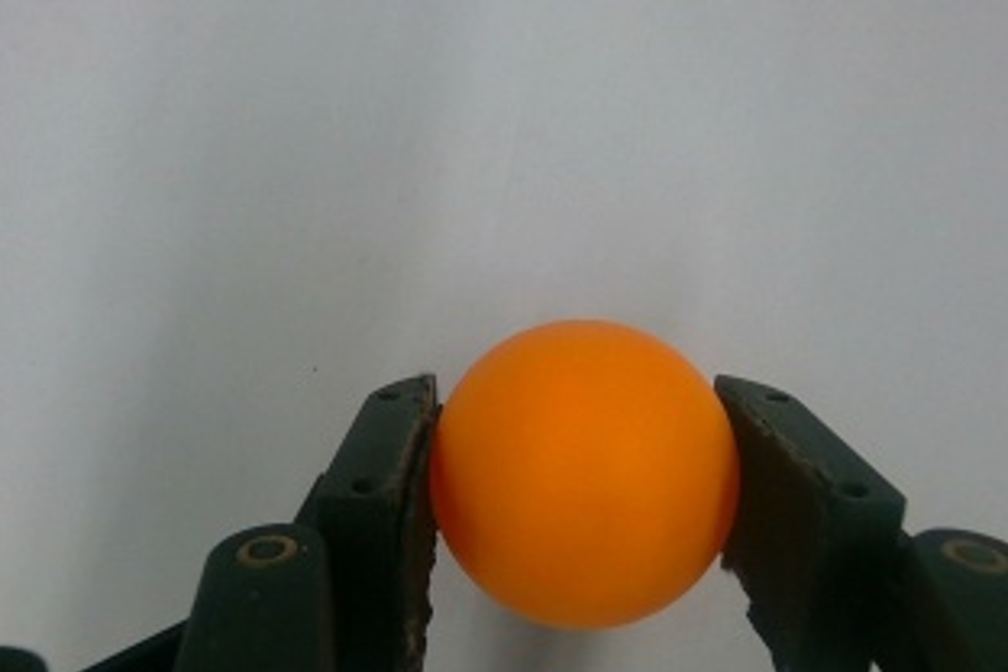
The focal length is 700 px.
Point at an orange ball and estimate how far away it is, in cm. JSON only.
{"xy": [583, 463], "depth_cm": 7.4}
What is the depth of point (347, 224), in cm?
15.6
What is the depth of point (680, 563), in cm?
7.8
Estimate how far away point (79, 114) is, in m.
0.16
